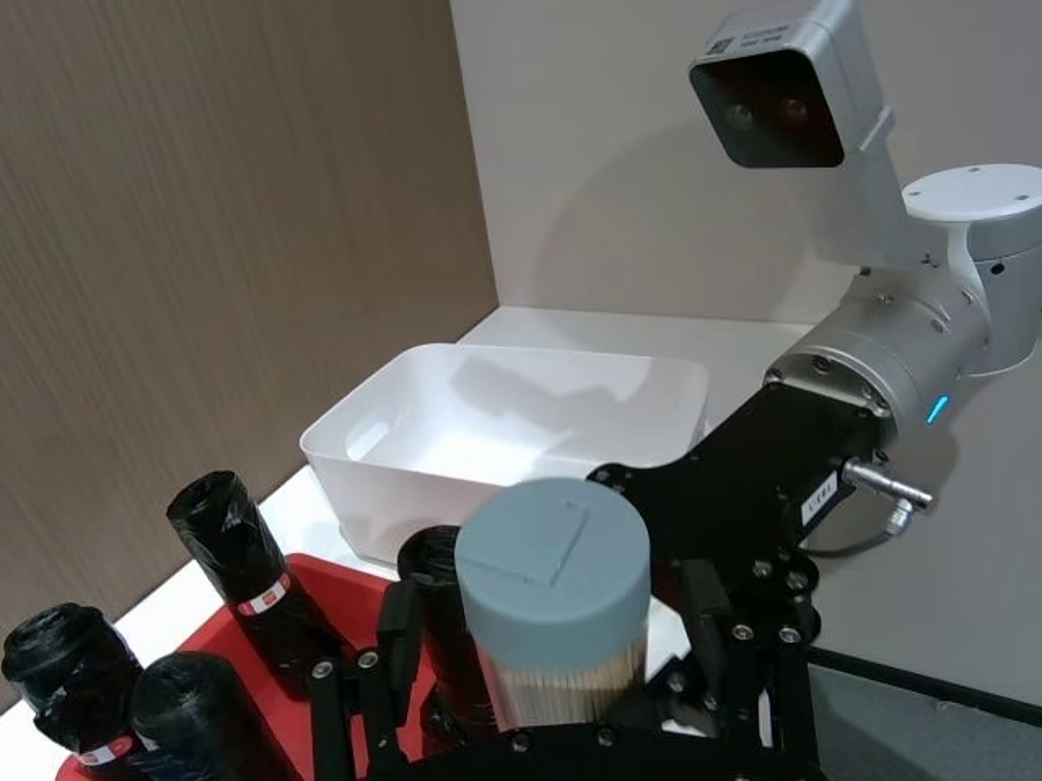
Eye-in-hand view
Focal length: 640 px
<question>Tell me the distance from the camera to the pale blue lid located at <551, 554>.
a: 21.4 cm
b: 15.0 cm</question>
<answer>b</answer>
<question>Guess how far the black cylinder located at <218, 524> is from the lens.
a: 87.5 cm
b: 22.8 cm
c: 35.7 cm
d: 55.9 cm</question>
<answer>c</answer>
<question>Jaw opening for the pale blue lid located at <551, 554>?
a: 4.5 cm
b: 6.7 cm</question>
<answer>a</answer>
